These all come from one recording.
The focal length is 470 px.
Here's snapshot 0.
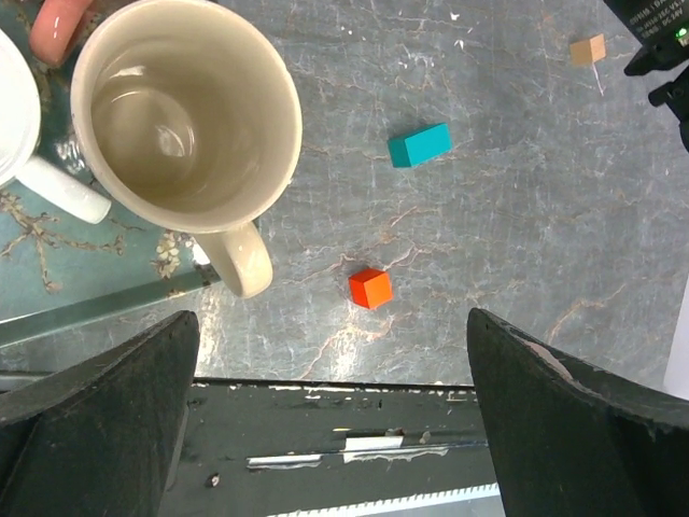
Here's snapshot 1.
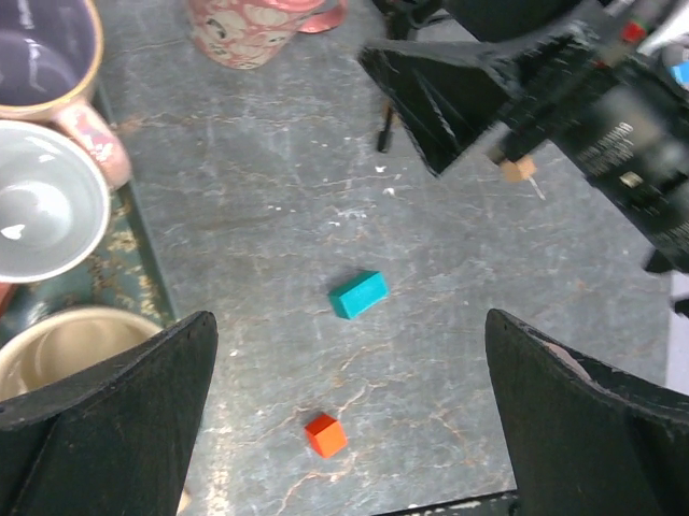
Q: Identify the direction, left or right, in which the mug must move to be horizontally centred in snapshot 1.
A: right
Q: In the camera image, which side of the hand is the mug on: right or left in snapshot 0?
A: left
